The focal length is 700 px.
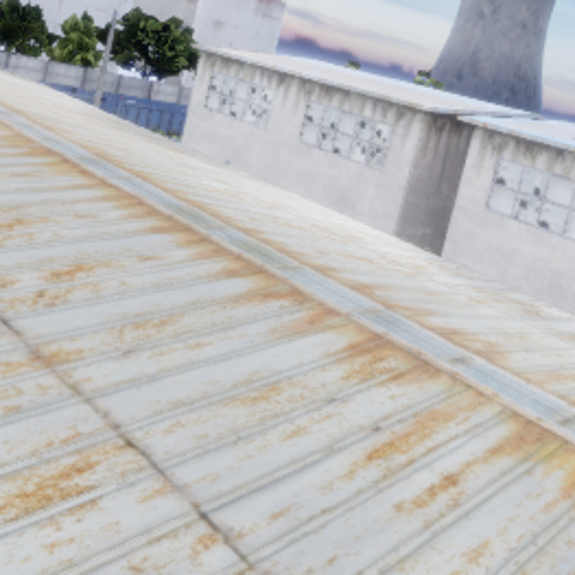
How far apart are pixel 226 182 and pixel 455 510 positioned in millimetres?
12543

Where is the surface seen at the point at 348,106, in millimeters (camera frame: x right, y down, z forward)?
(2757, -8168, 30580)

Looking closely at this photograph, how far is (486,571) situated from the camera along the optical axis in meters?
4.96

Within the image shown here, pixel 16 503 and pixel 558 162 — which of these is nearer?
pixel 16 503

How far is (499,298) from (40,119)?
38.8 feet

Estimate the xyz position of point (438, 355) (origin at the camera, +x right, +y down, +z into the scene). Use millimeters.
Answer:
(1703, 724, 7836)

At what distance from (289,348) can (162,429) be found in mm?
1833

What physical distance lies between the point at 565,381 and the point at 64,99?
22839 millimetres

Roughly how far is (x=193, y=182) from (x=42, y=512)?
1059 centimetres

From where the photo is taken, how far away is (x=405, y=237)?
97.3 ft

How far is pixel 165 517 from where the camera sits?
5280 millimetres

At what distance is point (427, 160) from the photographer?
94.1 ft

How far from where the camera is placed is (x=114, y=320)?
25.8 feet

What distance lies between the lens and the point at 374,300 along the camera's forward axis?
9.32m

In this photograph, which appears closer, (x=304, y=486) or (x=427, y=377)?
(x=304, y=486)

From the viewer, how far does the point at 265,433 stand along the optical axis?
6.22 m

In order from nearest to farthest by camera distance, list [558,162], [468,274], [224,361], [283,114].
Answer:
[224,361]
[468,274]
[558,162]
[283,114]

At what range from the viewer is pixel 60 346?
7.27 meters

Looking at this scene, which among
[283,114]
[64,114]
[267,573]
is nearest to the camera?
[267,573]

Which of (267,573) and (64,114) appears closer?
(267,573)

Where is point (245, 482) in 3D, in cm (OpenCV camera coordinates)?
(-24, 138, 566)

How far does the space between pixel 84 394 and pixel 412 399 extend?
2889mm

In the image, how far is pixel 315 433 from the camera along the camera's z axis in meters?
6.27
